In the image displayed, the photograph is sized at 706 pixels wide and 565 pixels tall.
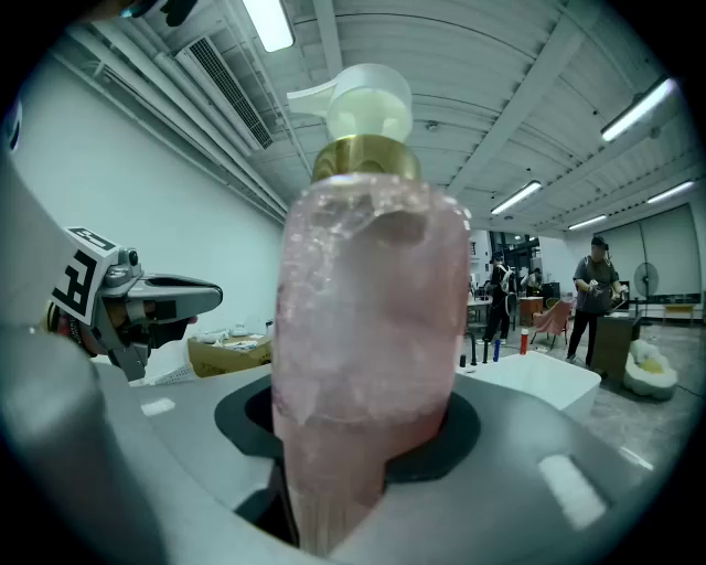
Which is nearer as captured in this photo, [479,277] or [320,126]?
[320,126]

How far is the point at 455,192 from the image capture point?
87.68 inches

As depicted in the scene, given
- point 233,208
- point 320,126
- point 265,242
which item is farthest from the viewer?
point 265,242

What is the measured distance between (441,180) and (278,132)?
2386 mm

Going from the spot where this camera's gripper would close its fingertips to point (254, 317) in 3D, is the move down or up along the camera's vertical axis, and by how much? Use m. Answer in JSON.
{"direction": "down", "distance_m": 0.452}

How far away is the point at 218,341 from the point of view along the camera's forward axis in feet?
4.065

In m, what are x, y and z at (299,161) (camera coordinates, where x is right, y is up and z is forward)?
(-0.682, 1.567, 1.883)

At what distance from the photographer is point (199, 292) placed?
0.464 feet

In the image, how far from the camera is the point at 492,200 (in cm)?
253.4

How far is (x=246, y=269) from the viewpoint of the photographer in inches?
90.65

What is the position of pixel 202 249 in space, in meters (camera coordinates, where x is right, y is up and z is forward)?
(-1.692, 0.345, 1.514)

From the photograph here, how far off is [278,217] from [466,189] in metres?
3.385

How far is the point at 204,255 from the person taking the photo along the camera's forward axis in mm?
1551

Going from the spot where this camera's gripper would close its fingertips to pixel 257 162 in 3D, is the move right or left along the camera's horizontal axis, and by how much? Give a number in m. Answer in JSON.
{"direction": "left", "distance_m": 1.241}

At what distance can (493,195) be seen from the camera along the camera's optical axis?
93.26 inches

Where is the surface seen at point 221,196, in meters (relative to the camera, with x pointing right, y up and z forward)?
(-1.679, 1.077, 1.703)

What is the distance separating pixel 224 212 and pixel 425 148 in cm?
267.2

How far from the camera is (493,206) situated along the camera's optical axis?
2.759m

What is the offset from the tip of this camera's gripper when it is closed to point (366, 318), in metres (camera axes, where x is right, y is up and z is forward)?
(0.010, 0.045, -0.071)

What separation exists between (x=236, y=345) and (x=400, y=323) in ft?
5.544

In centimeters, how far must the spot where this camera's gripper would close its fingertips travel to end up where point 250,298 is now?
277.6

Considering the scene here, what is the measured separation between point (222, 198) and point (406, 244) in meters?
2.611

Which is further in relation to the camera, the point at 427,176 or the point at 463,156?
the point at 427,176

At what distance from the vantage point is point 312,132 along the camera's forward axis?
1445mm

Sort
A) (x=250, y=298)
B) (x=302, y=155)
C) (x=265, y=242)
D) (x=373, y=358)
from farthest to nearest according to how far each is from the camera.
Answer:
(x=265, y=242)
(x=250, y=298)
(x=302, y=155)
(x=373, y=358)

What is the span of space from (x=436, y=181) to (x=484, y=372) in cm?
266.6

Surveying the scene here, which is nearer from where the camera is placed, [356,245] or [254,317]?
[356,245]
